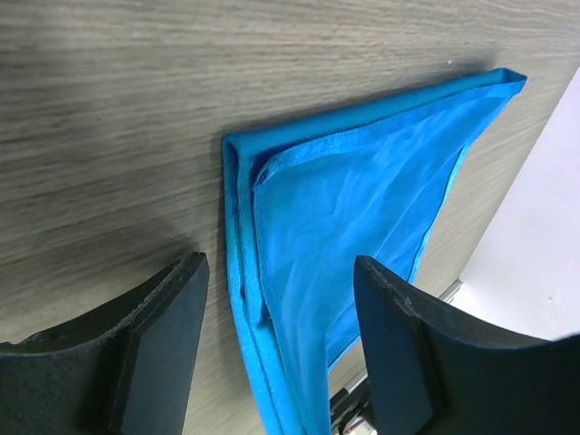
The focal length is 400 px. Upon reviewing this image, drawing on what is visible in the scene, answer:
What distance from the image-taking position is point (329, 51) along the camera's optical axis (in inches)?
5.77

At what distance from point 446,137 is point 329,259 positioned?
107mm

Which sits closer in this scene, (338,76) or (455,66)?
(338,76)

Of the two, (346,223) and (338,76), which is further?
(346,223)

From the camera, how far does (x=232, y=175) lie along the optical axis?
0.452ft

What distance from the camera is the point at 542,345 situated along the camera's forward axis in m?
0.044

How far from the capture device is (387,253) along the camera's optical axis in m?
0.295

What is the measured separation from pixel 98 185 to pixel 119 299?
0.104 feet

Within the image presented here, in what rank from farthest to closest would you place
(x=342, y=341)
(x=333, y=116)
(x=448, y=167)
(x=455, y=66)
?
(x=342, y=341)
(x=448, y=167)
(x=455, y=66)
(x=333, y=116)

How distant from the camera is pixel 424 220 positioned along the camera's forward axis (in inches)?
12.57

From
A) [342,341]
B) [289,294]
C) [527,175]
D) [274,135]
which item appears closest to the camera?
[274,135]

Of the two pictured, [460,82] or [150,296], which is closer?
[150,296]

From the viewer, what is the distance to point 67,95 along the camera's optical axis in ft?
0.295

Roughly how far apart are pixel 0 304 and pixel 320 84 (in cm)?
12.5

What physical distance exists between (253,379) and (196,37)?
16.0 cm

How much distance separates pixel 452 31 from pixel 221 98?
0.151 m

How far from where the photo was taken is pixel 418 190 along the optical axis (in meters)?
0.265

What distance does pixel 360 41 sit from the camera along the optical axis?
0.515 ft

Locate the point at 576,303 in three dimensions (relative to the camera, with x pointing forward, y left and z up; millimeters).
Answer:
(634, -454, -137)

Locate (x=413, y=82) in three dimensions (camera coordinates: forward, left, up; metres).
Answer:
(0.207, -0.064, 0.070)

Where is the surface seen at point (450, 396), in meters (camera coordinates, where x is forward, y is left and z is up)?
(0.064, -0.026, -0.029)

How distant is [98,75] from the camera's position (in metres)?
0.092

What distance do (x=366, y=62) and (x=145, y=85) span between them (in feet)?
0.329
